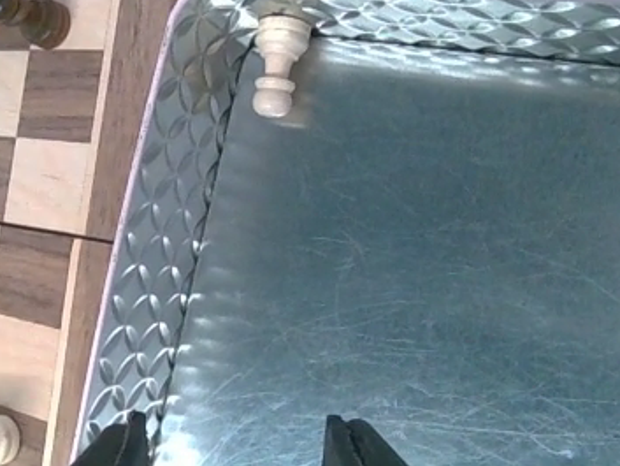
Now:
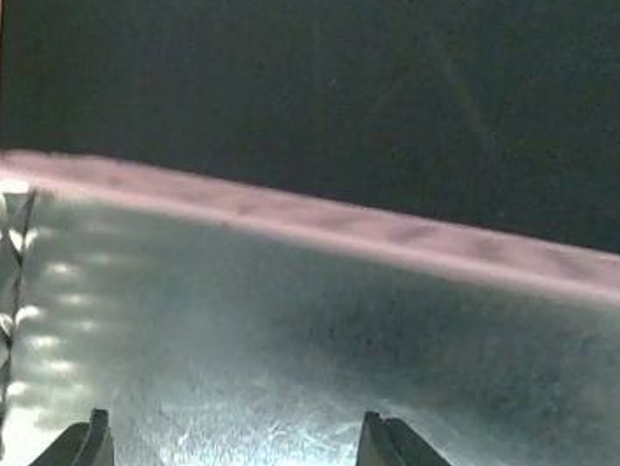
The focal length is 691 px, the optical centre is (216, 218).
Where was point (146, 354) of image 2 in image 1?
[318, 122]
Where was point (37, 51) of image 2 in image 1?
out of view
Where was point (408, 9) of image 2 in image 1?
out of view
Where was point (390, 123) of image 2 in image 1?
out of view
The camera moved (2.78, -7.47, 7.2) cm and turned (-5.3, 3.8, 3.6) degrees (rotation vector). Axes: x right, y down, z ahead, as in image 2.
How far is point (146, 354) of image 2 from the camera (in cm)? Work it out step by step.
Match in image 1: (318, 122)
Lens distortion: small
Without the rotation = (318, 122) rotated by (5.3, -3.8, -3.6) degrees = (265, 52)
Parallax in y = 52 - 354 = -302 px
Pixels from centre = 52 - 218 = -166 px
Depth = (focal length * move down - pixels from centre * move ahead) / parallax = (691 * (-7.47) - (-166) * 7.2) / (-302) = (-5161.77 - (-1195.2)) / (-302) = -3966.57 / (-302) = 13.1 cm
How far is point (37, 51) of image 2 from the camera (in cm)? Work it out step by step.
Match in image 1: out of view, so can't triangulate
Depth by eye ~ 14.1 cm
